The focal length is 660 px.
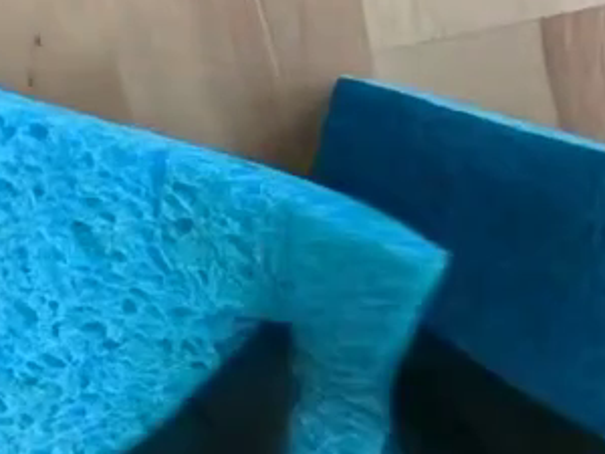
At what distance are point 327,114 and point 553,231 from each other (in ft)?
0.15

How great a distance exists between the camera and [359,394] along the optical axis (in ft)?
0.33

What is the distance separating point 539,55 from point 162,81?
0.227ft

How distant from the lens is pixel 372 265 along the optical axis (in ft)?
0.31

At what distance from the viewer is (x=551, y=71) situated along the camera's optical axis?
4.82 inches

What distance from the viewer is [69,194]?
0.10 metres

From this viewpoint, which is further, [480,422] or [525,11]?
[525,11]

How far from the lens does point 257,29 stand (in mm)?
117

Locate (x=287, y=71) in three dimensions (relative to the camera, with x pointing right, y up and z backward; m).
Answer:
(-0.003, 0.028, -0.119)

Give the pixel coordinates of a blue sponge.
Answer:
[51, 289]

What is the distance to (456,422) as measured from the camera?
7.3 cm

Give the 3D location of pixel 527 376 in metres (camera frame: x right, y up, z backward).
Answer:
(0.035, -0.024, -0.103)

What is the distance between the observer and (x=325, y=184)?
0.11 m

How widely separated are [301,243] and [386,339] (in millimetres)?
19

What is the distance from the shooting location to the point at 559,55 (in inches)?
4.80

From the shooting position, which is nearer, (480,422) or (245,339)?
(480,422)

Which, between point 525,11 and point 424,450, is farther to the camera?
point 525,11

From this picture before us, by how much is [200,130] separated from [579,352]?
0.07 metres
